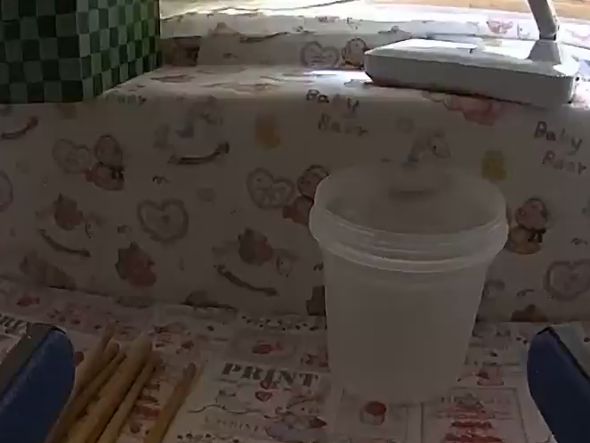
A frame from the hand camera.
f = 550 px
width of the translucent plastic cup more than 4.2 centimetres? Write 1 for yes and 0 for no.
=> 1
Which direction, right or left, gets the translucent plastic cup over to the white desk lamp?
=> Right.
Compared with the white desk lamp, is the translucent plastic cup down or up in the picture?
=> Down.
